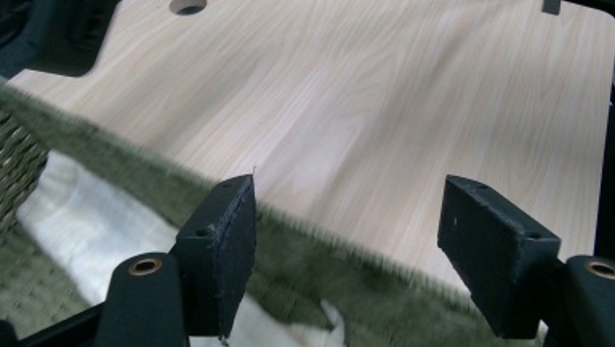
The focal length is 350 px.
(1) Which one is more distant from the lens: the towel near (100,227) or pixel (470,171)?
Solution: pixel (470,171)
